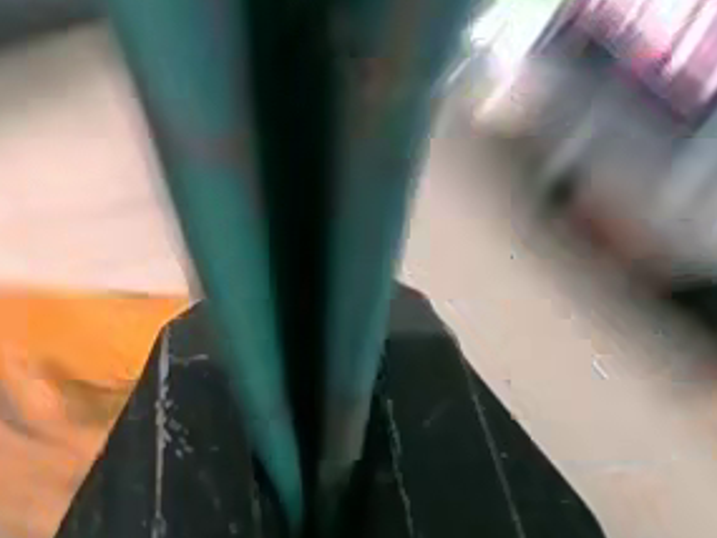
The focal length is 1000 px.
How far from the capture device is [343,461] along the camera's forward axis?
0.07 metres

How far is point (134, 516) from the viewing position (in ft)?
0.20

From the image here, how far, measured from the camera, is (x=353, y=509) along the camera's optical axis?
0.223 ft

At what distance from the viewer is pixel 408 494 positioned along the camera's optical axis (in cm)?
6.5

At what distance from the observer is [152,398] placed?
2.65 inches

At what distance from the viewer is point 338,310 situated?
2.58 inches

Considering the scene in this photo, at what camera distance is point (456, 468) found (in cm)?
6.7

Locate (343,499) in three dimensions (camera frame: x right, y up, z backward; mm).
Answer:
(-1, -16, -69)

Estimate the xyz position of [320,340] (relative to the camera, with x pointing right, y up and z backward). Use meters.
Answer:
(-0.003, -0.005, -0.067)

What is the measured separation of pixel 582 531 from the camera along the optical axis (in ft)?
0.22

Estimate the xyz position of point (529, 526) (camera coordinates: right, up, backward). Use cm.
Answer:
(1.1, -1.6, -6.5)

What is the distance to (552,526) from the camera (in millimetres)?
66
